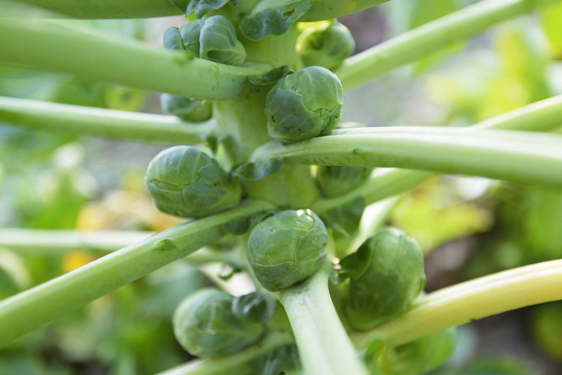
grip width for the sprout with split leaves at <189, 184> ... 0.024 m.
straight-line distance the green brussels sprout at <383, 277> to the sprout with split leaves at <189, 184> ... 0.078 m.
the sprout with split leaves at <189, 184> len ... 0.034 m.
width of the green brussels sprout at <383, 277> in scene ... 0.030 m.
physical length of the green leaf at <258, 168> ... 0.017 m.
